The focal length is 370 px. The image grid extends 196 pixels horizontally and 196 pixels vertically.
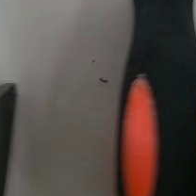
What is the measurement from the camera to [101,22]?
0.366 feet

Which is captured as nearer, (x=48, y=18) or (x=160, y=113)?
(x=160, y=113)

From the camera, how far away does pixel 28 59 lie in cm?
10.5

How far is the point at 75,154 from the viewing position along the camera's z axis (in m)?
0.098

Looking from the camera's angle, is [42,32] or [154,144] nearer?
[154,144]

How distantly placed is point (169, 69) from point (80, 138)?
0.099 feet

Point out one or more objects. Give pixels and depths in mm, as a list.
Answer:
- screwdriver [168, 106]: 83 mm

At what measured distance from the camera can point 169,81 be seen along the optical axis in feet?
0.281

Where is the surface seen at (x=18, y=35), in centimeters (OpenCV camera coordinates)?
(-2.3, -1.8, 10.7)

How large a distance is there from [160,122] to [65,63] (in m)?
0.036

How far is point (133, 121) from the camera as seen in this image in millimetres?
85

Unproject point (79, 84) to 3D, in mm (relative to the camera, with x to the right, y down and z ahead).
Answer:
(-5, -4, 105)

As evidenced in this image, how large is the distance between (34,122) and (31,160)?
0.033 feet

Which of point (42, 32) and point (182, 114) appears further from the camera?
point (42, 32)

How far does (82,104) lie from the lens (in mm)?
103

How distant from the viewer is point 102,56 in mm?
108

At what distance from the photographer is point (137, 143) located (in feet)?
0.271

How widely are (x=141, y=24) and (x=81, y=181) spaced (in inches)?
1.69
